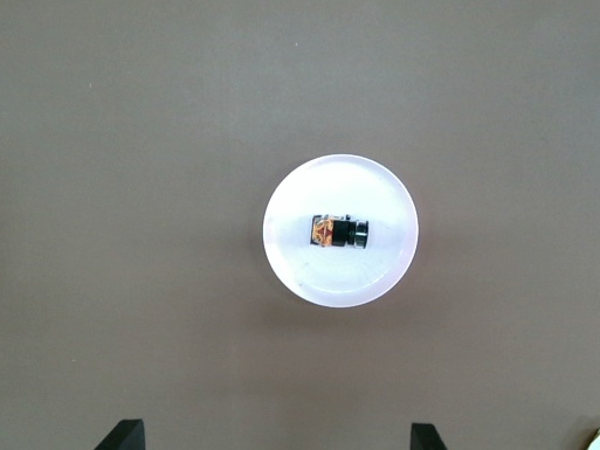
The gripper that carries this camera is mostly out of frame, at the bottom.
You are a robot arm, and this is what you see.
**To line the hand up with the orange switch @ 338,233, how far left or right, and how far up or down? Answer in inches.**
right 1.8 inches, up 2.3 inches

**Estimate the straight-line distance from the gripper tips to the small pale pink plate @ 291,269. Answer in inches.**
about 16.0 inches

**How far is the orange switch @ 338,233 beyond where the jaws currently end, along the gripper axis? Answer in inches.**
about 14.7 inches

